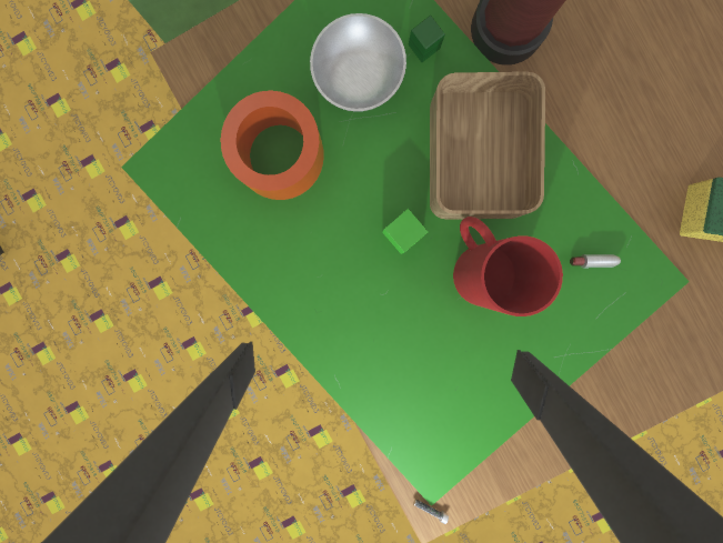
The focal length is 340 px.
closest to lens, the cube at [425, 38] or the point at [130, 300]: cube at [425, 38]
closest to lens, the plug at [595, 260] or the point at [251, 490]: plug at [595, 260]
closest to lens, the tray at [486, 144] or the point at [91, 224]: tray at [486, 144]
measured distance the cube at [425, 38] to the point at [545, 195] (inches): 9.3
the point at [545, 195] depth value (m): 0.432
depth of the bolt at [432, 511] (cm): 42.4
